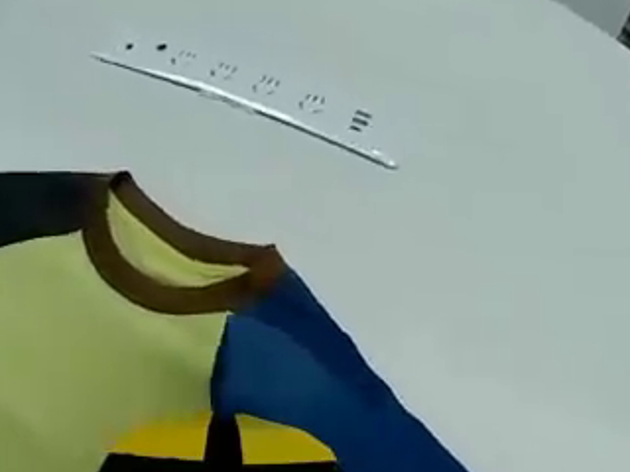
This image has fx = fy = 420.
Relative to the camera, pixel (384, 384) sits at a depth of 22.6 cm.
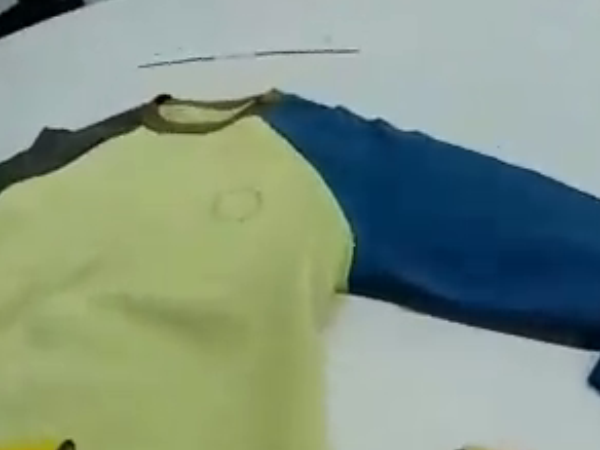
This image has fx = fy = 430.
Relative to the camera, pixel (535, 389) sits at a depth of 16.6 cm.
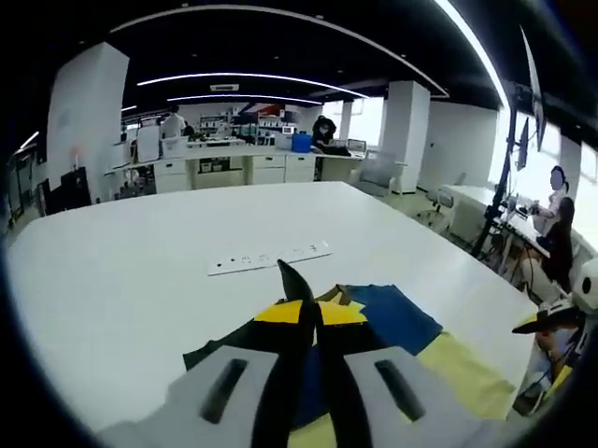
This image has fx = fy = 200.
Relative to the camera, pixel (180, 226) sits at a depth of 50.8 cm.
